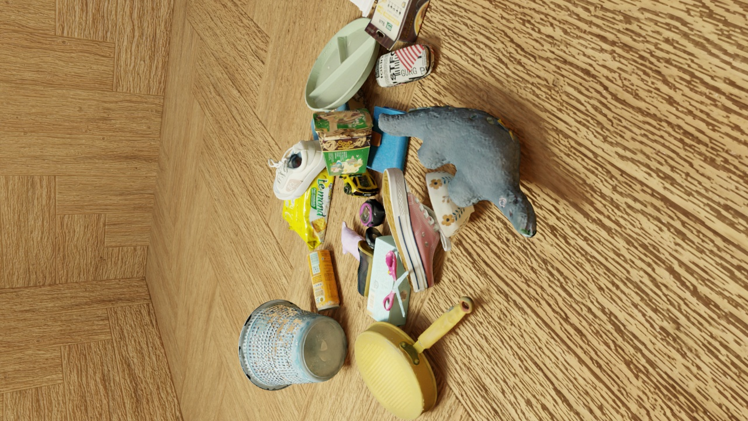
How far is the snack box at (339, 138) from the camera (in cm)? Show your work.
Edge pixels: (341, 111), (341, 175)
Actual span across the view ≈ 13.3 cm
Apparent span = 175 - 111 = 64 px
Focal length ≈ 540 px
Distance from the camera = focal length * actual span / apparent span = 540 * 13.3 / 64 = 112.2 cm
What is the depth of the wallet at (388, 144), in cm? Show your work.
Edge pixels: (388, 107), (381, 173)
Actual span across the view ≈ 13.4 cm
Apparent span = sqrt((388 - 381)^2 + (173 - 107)^2) = 66 px
Distance from the camera = focal length * actual span / apparent span = 540 * 13.4 / 66 = 109.6 cm
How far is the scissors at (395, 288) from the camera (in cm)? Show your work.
Edge pixels: (392, 250), (389, 310)
Actual span across the view ≈ 11.3 cm
Apparent span = sqrt((392 - 389)^2 + (310 - 250)^2) = 60 px
Distance from the camera = focal length * actual span / apparent span = 540 * 11.3 / 60 = 101.7 cm
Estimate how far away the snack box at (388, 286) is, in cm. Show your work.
Edge pixels: (391, 235), (379, 321)
Actual span across the view ≈ 17.5 cm
Apparent span = sqrt((391 - 379)^2 + (321 - 235)^2) = 87 px
Distance from the camera = focal length * actual span / apparent span = 540 * 17.5 / 87 = 108.6 cm
